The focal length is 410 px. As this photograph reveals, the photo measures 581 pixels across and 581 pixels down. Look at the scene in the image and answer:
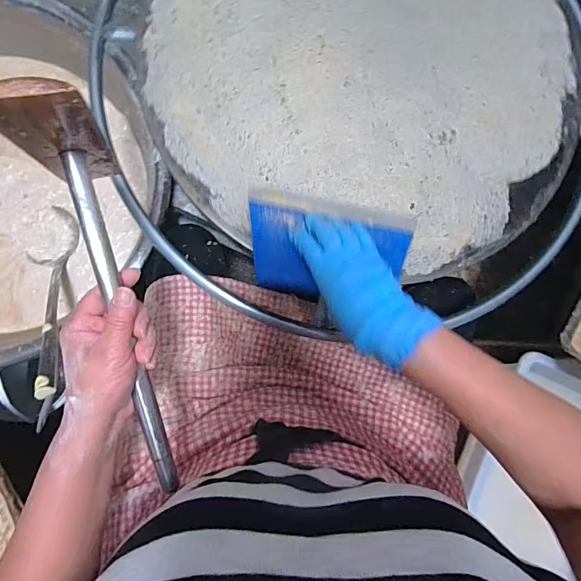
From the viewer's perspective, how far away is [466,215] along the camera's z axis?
1.744 feet

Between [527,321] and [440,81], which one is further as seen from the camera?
[527,321]

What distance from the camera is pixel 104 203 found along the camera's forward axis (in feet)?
2.345

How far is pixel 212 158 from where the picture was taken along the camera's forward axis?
48.5 cm

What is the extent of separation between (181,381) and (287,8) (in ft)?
1.615

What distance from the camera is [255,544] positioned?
0.791 ft

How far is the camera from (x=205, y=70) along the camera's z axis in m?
0.492

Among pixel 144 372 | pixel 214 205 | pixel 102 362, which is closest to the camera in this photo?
pixel 102 362

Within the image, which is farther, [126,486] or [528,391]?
[126,486]

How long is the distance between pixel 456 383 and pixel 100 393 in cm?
28.9

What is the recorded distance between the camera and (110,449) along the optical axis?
325mm

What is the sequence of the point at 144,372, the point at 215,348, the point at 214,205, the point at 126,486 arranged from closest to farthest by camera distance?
the point at 144,372 < the point at 126,486 < the point at 214,205 < the point at 215,348

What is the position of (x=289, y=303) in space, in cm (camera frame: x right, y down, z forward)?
(-0.4, 1.9, 61.5)

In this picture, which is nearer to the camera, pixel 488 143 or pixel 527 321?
pixel 488 143

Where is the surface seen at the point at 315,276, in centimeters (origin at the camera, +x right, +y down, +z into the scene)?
(2.3, -1.5, 41.0)

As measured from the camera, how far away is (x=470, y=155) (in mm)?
538

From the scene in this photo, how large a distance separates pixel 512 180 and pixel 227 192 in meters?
0.366

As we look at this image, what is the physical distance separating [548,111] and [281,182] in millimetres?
375

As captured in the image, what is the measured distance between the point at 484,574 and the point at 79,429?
0.278m

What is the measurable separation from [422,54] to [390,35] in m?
0.049

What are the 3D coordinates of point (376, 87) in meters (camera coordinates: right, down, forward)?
(0.107, -0.261, 0.529)

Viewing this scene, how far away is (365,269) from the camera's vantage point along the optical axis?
39.7 cm

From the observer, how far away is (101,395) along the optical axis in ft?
0.975
